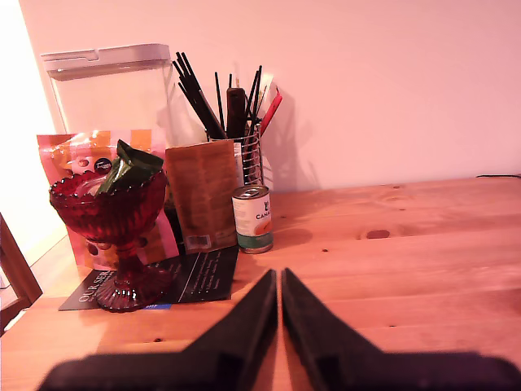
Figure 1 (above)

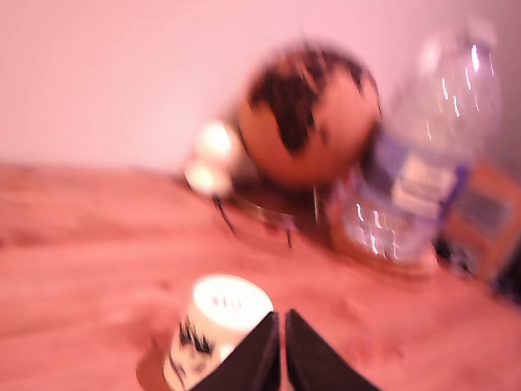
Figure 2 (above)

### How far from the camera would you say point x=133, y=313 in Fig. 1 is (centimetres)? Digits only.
43.1

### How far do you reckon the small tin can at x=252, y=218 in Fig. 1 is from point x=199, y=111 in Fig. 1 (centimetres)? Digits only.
18.4

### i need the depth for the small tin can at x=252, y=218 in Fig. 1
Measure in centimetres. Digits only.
50.5

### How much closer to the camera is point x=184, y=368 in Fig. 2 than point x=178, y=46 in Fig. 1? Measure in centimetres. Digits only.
28.0

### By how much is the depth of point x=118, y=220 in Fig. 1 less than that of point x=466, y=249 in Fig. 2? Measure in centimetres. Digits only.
75.1

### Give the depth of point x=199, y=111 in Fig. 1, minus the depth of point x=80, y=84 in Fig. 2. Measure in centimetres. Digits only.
-15.8

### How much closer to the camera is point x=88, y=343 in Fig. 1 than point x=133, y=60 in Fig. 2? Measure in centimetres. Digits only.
34.9

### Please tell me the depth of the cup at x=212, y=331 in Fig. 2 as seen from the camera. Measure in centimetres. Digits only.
36.8

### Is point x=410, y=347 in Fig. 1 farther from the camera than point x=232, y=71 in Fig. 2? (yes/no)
No

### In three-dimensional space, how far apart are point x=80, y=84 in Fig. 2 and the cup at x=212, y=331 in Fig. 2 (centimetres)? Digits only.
49.0

